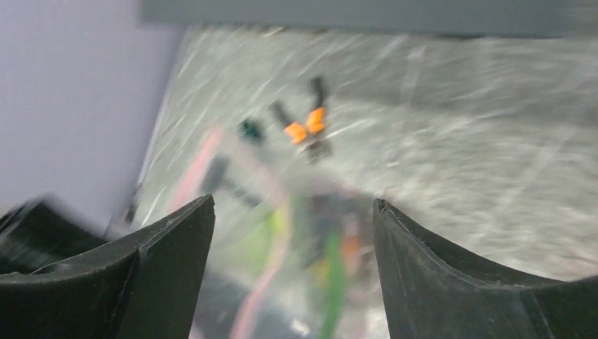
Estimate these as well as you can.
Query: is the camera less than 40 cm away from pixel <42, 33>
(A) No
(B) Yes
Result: A
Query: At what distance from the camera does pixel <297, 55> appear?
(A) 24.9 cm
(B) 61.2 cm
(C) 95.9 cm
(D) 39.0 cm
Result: B
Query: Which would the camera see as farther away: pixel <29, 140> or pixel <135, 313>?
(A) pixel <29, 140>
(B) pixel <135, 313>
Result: A
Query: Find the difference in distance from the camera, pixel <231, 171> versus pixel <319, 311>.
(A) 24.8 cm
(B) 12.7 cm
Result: B
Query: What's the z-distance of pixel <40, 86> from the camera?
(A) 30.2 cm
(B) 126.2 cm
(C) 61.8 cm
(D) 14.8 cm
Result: C
